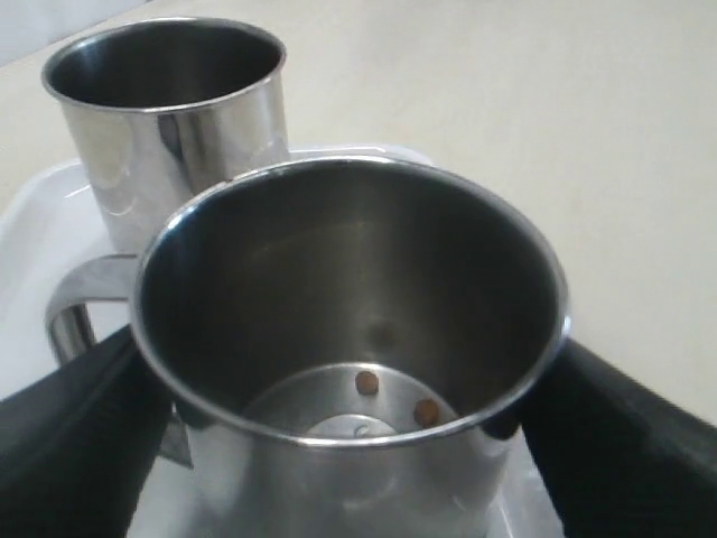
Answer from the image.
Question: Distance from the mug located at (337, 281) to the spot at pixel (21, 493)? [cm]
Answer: 9.8 cm

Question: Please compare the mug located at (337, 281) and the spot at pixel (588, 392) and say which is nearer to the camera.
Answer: the spot at pixel (588, 392)

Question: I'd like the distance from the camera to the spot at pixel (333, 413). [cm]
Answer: 15.9 cm

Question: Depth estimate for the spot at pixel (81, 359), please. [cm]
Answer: 9.5 cm

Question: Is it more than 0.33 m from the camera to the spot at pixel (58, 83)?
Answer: nope

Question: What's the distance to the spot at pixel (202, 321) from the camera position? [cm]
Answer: 13.6 cm

